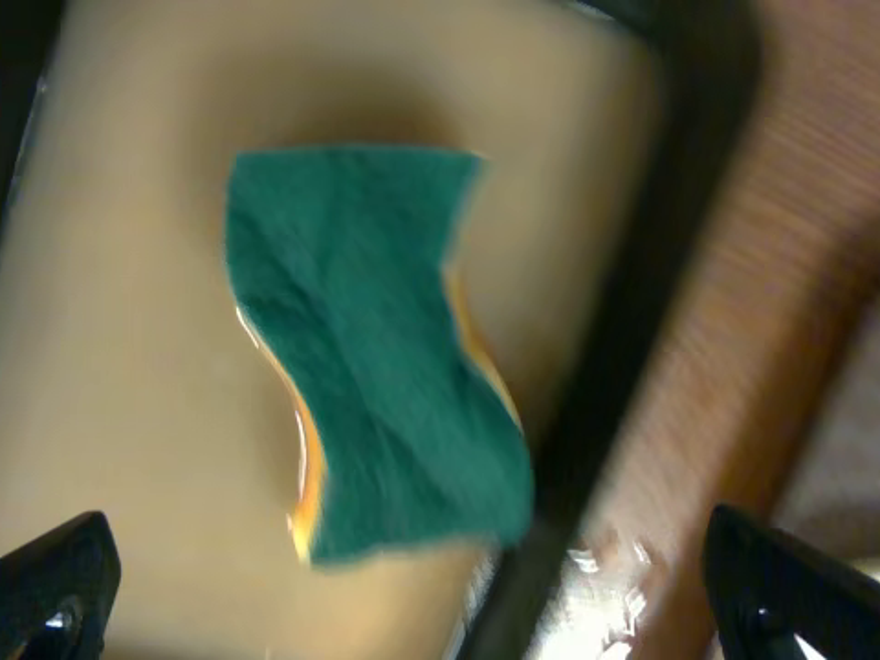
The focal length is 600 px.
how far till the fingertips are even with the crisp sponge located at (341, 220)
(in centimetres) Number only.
8.3
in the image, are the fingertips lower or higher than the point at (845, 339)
lower
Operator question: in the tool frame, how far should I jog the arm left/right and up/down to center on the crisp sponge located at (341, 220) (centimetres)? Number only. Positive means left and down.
(1.8, -2.9)
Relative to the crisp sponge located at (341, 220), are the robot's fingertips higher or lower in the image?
lower
